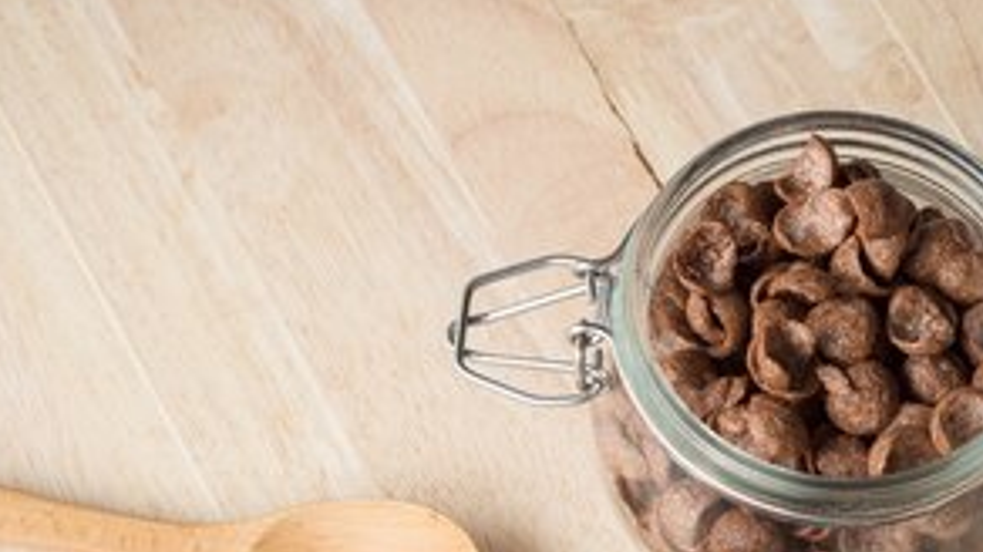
Estimate the distance from the camera to the metal wire clamp at pixel (580, 331). Answer in inches.

26.8

What distance is the spot at (48, 328) from the camera at in inches?

29.2

camera to the spot at (658, 365) distance pls
Answer in inches.

25.9

Under 10 inches from the camera, the spot at (237, 546)?

no

Could you estimate how far the spot at (705, 230) is from the camera in inches?

26.4

